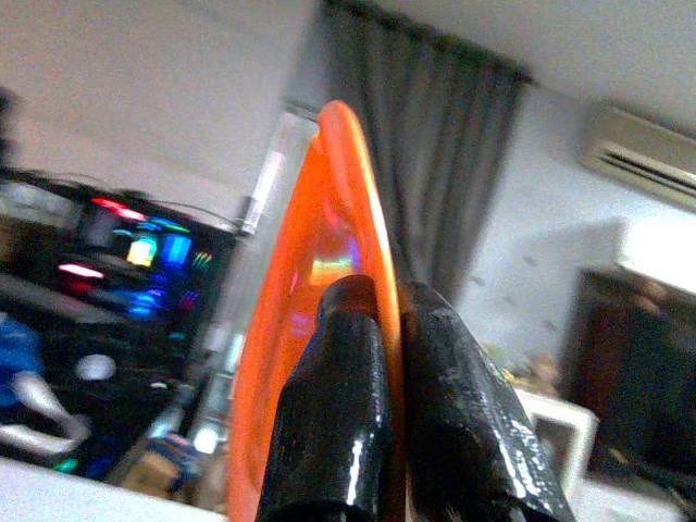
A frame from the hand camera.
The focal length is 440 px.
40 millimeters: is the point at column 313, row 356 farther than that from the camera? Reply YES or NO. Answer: YES
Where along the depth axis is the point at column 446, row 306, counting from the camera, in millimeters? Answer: roughly 76 millimeters
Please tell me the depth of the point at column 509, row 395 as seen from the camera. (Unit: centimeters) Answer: roughly 6.2 centimeters
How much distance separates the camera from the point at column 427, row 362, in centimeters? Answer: roughly 6.4 centimeters
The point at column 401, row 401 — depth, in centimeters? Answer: roughly 6.6 centimeters
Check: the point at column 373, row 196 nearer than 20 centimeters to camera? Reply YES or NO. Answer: YES
